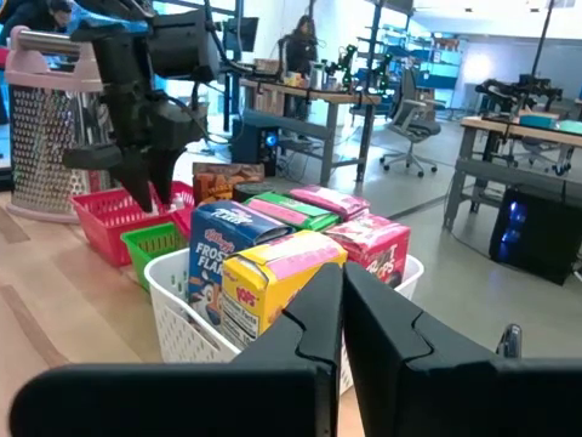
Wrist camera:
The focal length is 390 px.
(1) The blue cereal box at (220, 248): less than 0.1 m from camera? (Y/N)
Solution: N
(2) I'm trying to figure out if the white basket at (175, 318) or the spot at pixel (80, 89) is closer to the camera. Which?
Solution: the white basket at (175, 318)
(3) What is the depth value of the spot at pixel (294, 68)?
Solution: 3.28 m
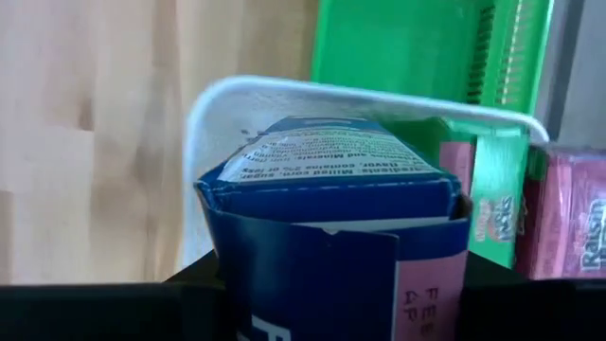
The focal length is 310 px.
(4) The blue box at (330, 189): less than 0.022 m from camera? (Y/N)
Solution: N
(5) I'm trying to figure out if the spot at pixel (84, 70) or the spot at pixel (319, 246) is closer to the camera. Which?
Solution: the spot at pixel (319, 246)
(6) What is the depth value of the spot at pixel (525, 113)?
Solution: 0.20 m
